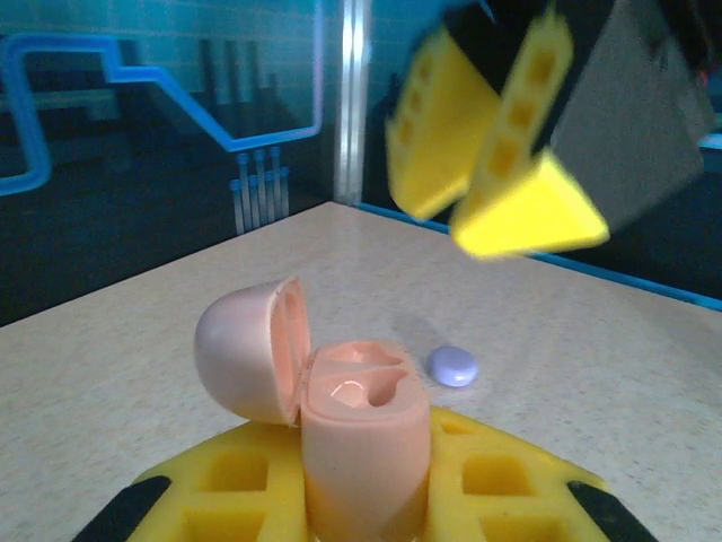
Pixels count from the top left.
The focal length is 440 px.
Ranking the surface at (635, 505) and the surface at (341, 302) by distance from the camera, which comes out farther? the surface at (341, 302)
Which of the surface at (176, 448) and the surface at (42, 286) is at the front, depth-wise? the surface at (176, 448)
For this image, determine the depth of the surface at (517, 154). 114 millimeters
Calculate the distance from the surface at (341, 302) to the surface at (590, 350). 299 millimeters
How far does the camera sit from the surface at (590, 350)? 497 millimeters
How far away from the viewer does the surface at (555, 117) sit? 102 millimeters
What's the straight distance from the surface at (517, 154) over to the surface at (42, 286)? 577 millimeters
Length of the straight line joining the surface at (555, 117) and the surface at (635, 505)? 346 millimeters
